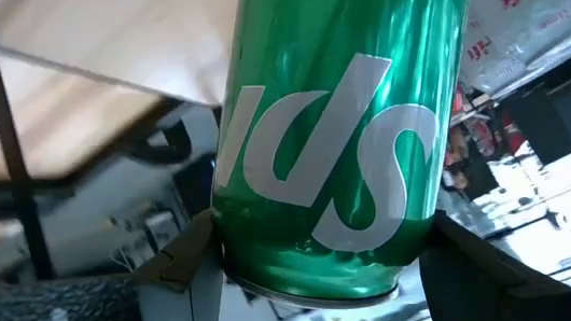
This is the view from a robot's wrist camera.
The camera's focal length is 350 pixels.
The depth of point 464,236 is 85 mm.
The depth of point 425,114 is 81 mm.
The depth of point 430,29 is 78 mm.
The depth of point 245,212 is 86 mm.
